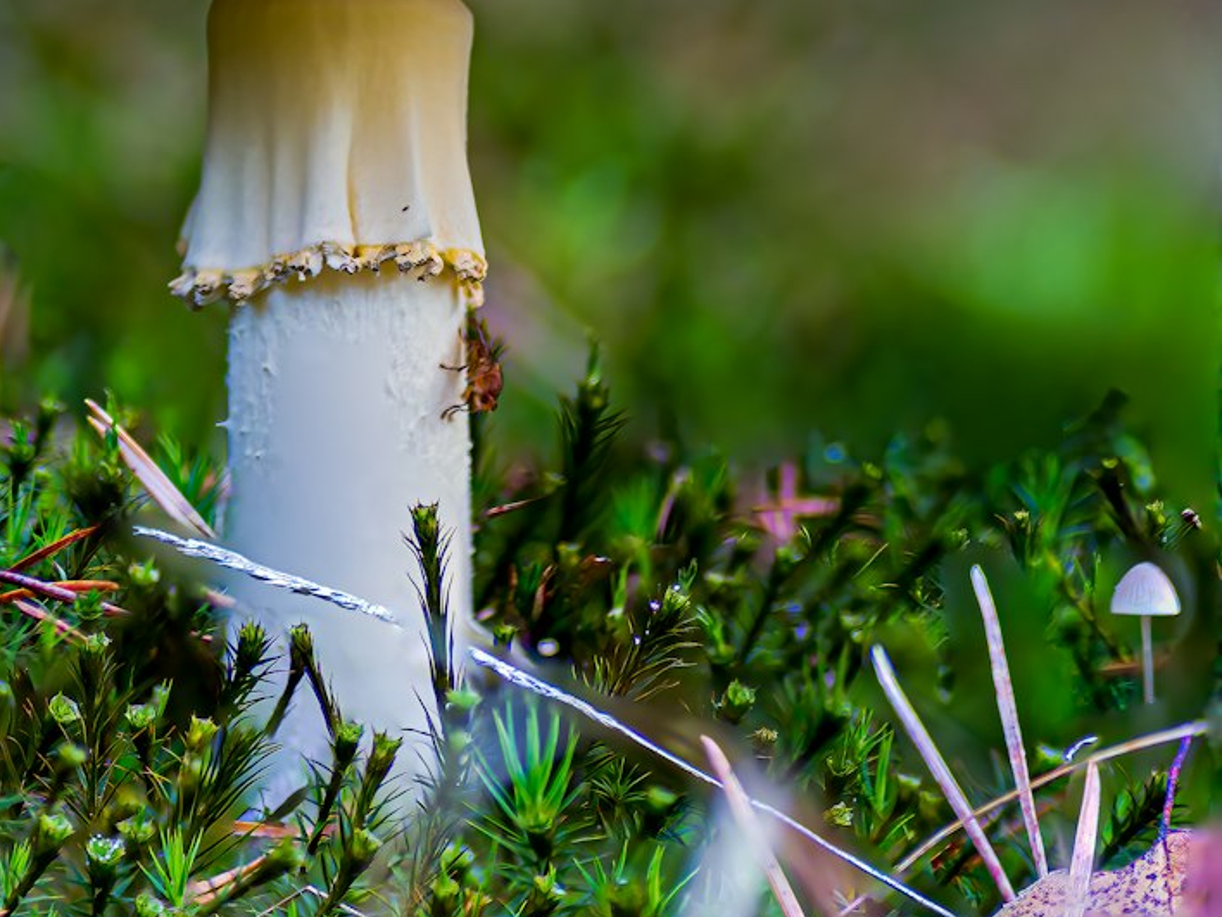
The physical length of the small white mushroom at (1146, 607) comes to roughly 1.3 centimeters.
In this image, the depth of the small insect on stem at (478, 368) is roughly 25.3 centimeters.
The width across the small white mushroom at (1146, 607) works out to 0.6 centimeters.
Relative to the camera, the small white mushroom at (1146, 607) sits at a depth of 22.0 centimeters.
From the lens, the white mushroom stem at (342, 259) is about 24.1 centimeters away.
